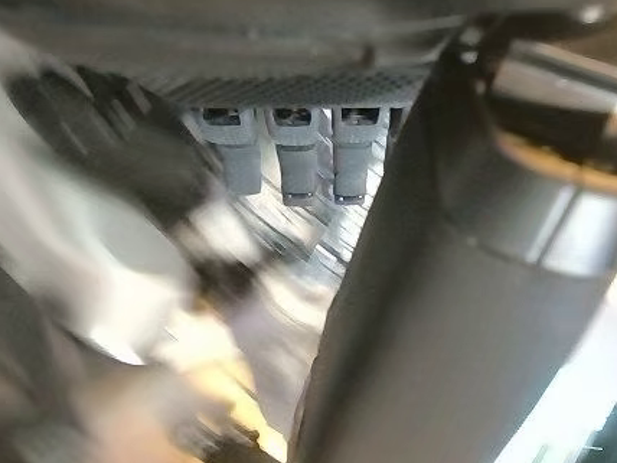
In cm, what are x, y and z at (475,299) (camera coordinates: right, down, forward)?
(2.3, 1.0, 6.0)

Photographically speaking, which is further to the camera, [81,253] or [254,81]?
[81,253]

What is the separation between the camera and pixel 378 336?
0.232 ft

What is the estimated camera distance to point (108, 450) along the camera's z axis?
0.269 metres

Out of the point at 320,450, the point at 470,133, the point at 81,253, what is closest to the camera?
the point at 470,133

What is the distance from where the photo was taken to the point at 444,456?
0.082 m

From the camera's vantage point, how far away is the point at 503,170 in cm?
5.1

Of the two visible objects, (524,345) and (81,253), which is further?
(81,253)

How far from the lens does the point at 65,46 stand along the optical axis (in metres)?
0.063

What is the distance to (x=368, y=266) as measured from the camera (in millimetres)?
72

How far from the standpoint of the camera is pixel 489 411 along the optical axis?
7.3cm

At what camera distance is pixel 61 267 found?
0.262m

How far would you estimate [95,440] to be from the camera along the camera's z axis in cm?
26.5

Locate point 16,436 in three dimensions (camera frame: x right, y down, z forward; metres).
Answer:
(-0.141, 0.100, 0.227)

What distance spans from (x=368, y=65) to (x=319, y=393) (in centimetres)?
6.3

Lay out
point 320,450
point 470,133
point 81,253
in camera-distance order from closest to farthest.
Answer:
1. point 470,133
2. point 320,450
3. point 81,253

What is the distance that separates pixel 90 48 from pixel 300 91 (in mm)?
30

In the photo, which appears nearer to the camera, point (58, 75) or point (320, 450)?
point (320, 450)

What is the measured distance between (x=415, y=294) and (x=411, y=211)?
1.2cm

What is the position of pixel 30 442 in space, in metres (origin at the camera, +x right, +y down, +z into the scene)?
(-0.137, 0.104, 0.230)

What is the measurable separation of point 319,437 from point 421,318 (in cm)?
4.3

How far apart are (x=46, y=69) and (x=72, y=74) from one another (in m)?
0.013
